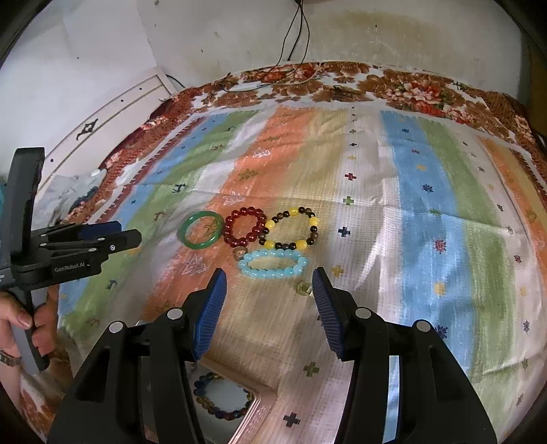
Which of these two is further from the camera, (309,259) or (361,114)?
(361,114)

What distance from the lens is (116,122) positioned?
2.415 ft

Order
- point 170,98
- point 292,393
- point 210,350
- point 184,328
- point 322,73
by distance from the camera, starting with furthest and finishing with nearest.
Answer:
point 170,98 → point 322,73 → point 210,350 → point 292,393 → point 184,328

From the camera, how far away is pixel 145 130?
75.6cm

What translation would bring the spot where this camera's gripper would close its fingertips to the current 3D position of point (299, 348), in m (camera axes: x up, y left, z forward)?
(-0.089, -0.026, 0.054)

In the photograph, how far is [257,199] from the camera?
0.338 metres

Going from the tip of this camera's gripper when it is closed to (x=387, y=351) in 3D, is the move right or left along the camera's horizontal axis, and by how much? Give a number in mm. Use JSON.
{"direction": "right", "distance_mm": 38}

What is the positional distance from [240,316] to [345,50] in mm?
1009

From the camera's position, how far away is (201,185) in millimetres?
396

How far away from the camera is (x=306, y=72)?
0.720 m

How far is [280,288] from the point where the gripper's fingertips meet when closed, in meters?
0.111

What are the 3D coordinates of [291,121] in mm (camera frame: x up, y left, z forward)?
(266, -48, 501)

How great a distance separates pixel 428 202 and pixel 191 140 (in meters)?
0.620

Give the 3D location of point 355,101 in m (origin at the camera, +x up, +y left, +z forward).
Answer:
(0.384, -0.259, 0.541)

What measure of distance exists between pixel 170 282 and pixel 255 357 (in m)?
0.157

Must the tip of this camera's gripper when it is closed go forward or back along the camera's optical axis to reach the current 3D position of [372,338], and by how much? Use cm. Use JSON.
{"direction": "back", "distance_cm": 6.8}

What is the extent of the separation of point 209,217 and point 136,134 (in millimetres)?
775

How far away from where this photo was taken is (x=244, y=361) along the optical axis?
183 millimetres

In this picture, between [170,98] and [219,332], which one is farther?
[170,98]

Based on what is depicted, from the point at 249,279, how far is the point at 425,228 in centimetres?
24.7

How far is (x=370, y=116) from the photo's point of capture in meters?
0.461

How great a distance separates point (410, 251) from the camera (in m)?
0.222

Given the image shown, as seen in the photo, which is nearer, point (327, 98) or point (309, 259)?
point (309, 259)

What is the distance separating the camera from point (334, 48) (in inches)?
25.42

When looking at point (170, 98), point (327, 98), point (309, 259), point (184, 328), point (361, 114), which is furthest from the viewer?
point (170, 98)

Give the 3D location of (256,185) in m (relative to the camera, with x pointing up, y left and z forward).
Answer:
(0.066, 0.029, 0.362)

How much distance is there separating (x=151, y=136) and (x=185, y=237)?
0.640 m
